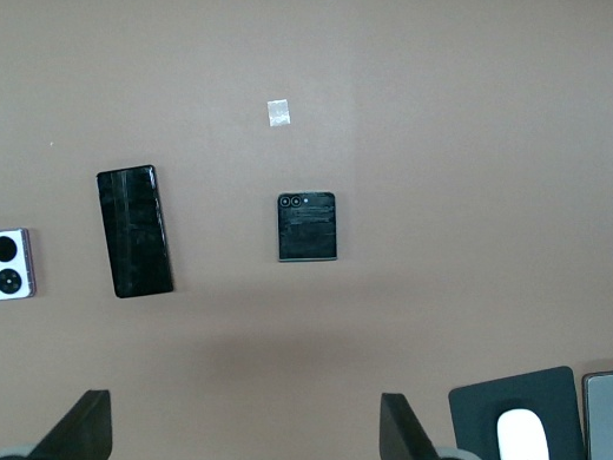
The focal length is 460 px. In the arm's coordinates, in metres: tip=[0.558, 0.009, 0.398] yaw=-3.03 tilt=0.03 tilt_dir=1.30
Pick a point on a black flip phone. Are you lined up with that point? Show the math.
Black flip phone: pixel (307, 225)
Going straight down, the gripper lands at: (271, 243)
Offset right in the image: about 0.044 m
Offset up in the image: about 0.022 m
Image right, in the arm's axes = (cos(yaw), sin(yaw)) = (cos(-3.03), sin(-3.03)) = (-0.994, -0.111)
Image up, in the arm's axes = (-sin(yaw), cos(yaw)) = (0.111, -0.994)
Move = offset right * image right + offset up * image up = 0.044 * (-0.994, -0.111) + 0.022 * (0.111, -0.994) = (-0.041, -0.027) m
Target = tip + move = (0.558, 0.009) + (-0.041, -0.027) = (0.517, -0.018) m
Distance to move = sqrt((-0.041)^2 + (-0.027)^2) = 0.049 m
Lined up (within 0.02 m)? 0.049 >= 0.02, so no
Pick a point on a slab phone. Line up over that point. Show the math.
Slab phone: pixel (134, 231)
Going straight down, the gripper lands at: (271, 243)
Offset right in the image: about -0.166 m
Offset up in the image: about 0.019 m
Image right, in the arm's axes = (cos(yaw), sin(yaw)) = (cos(-3.03), sin(-3.03)) = (-0.994, -0.111)
Image up, in the arm's axes = (-sin(yaw), cos(yaw)) = (0.111, -0.994)
Move = offset right * image right + offset up * image up = -0.166 * (-0.994, -0.111) + 0.019 * (0.111, -0.994) = (0.167, 0.000) m
Target = tip + move = (0.558, 0.009) + (0.167, 0.000) = (0.725, 0.009) m
Distance to move = sqrt(0.167^2 + 0.000^2) = 0.167 m
Lined up before moving (within 0.02 m)? 0.167 >= 0.02, so no
